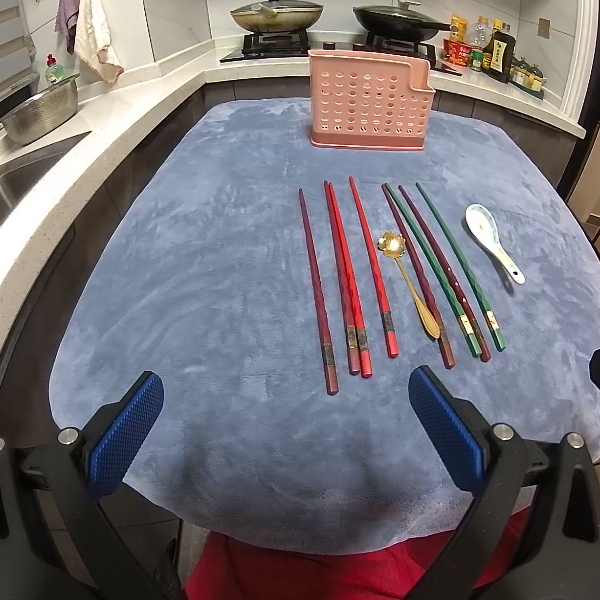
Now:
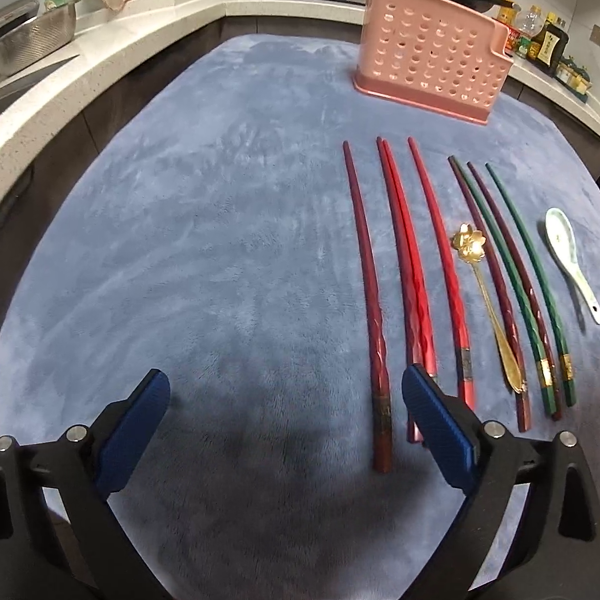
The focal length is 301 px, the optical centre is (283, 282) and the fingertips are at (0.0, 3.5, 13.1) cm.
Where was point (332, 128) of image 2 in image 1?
[291, 180]
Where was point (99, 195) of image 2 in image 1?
[131, 243]
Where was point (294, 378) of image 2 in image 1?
[269, 339]
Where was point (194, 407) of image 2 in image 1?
[207, 363]
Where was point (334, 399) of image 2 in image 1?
[295, 349]
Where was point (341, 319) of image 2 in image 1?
[297, 302]
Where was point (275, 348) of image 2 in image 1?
[256, 322]
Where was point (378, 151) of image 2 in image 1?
[324, 192]
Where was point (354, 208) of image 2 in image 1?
[305, 233]
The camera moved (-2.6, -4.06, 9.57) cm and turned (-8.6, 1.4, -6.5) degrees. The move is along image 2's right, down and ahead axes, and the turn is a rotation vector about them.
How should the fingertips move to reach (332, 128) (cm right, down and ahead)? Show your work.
Match in image 1: (291, 180)
Lens distortion: too large to triangulate
Depth ~ 24.7 cm
Right of the camera ~ 4.5 cm
Down from the camera ~ -14.0 cm
Offset = (right, down, depth) - fingertips = (4.5, -14.0, 24.7) - (0.0, 3.5, 13.1) = (4.5, -17.5, 11.6) cm
Between the fingers? no
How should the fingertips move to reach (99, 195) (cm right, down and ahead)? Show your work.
Match in image 1: (131, 243)
Lens distortion: too large to triangulate
Depth ~ 20.5 cm
Right of the camera ~ -15.0 cm
Down from the camera ~ -7.1 cm
Offset = (right, down, depth) - fingertips = (-15.0, -7.1, 20.5) - (0.0, 3.5, 13.1) = (-15.0, -10.6, 7.4) cm
Between the fingers? no
